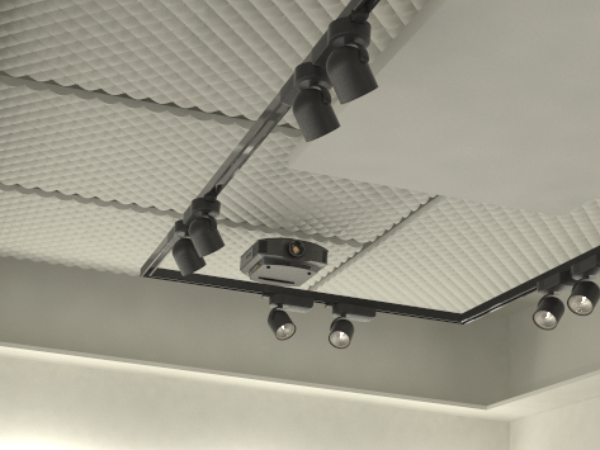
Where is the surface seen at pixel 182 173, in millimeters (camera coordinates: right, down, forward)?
(-483, -213, 4607)

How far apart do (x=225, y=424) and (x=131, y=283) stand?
3.08 feet

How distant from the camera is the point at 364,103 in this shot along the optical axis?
3.22 meters

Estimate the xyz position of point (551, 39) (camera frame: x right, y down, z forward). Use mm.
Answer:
(605, -446, 2872)

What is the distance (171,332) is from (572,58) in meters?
3.67

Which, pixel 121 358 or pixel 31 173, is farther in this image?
pixel 121 358

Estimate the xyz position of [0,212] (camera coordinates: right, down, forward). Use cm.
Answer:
(-139, -6, 514)

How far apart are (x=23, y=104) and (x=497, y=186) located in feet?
5.60

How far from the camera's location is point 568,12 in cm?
275

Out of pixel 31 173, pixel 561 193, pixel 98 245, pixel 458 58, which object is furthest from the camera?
pixel 98 245

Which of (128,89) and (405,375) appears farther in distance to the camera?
(405,375)

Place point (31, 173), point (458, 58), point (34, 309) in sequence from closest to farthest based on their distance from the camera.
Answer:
point (458, 58) < point (31, 173) < point (34, 309)

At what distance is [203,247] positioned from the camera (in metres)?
3.65

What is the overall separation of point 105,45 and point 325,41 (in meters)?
1.19

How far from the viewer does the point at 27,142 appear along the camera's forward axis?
436 cm

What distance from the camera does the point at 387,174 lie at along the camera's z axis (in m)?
3.68

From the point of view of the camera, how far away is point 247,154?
3.36 m

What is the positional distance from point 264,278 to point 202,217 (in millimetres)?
1478

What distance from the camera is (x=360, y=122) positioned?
333cm

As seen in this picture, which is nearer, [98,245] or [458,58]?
[458,58]

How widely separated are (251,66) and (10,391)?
2819 millimetres

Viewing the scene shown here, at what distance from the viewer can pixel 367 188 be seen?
15.4 feet

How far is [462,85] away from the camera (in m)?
3.10
